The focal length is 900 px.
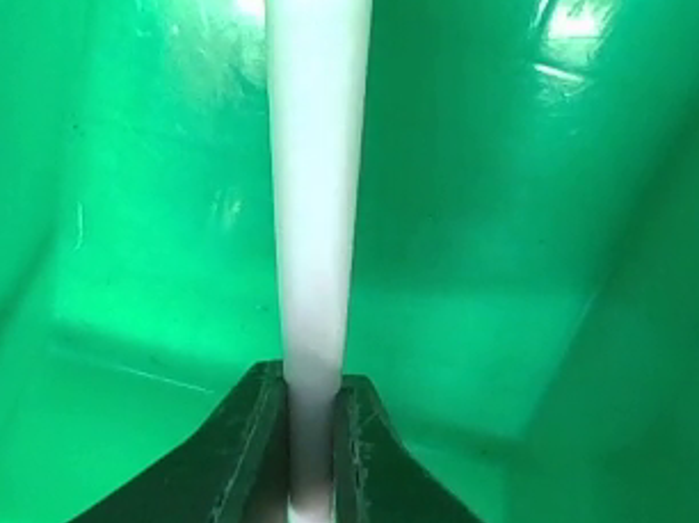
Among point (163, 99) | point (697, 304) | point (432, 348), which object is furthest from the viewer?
point (432, 348)

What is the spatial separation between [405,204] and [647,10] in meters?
0.050

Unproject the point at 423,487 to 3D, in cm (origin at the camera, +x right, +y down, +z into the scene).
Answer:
(0.8, 2.4, 9.4)

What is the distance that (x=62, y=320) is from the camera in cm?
17.8

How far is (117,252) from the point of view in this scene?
169mm

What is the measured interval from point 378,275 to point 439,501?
0.079m

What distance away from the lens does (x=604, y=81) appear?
0.141 meters

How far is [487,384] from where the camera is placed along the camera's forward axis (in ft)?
0.584

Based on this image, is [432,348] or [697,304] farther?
[432,348]

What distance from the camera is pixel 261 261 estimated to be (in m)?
0.168

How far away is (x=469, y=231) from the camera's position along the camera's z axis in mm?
159

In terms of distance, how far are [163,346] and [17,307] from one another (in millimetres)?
36

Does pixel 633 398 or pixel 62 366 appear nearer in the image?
pixel 633 398

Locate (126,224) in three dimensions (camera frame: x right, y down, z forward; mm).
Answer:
(-41, -7, 166)

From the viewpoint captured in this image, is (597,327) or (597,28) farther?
(597,327)

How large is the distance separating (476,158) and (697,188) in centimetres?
3.5

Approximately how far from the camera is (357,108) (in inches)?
4.46

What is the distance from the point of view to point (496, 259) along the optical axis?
161 millimetres

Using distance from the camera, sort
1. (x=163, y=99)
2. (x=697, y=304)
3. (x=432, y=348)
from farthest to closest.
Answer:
(x=432, y=348) > (x=163, y=99) > (x=697, y=304)

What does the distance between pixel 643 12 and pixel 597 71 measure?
0.011 metres

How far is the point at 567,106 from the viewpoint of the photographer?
0.144m

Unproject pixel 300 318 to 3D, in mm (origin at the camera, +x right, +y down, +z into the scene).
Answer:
(-7, 8, 125)

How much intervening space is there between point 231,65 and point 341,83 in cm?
4.2
